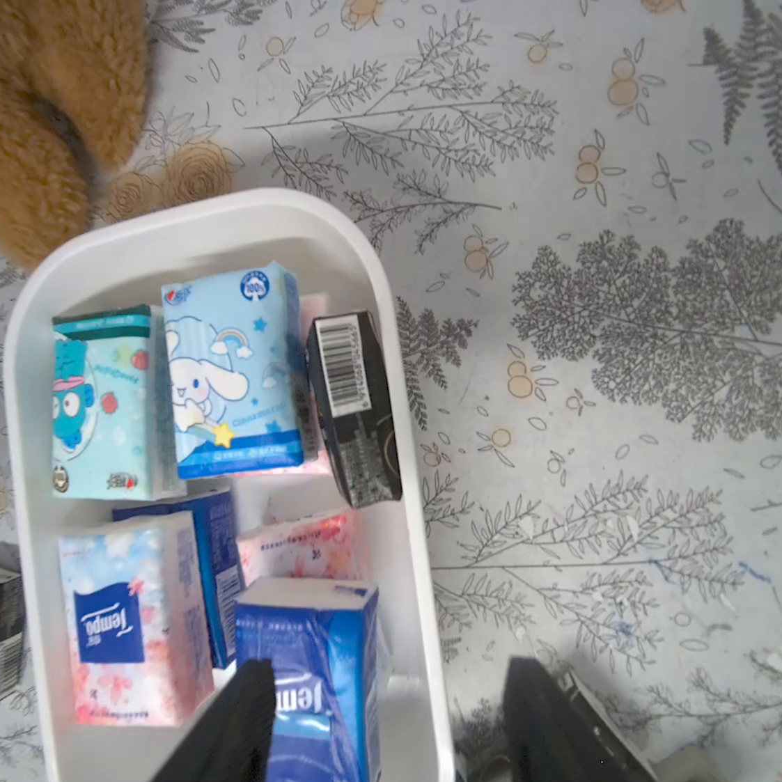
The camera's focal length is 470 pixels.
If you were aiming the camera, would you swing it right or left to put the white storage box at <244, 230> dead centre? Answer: left
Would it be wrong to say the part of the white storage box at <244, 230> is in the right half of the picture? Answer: yes
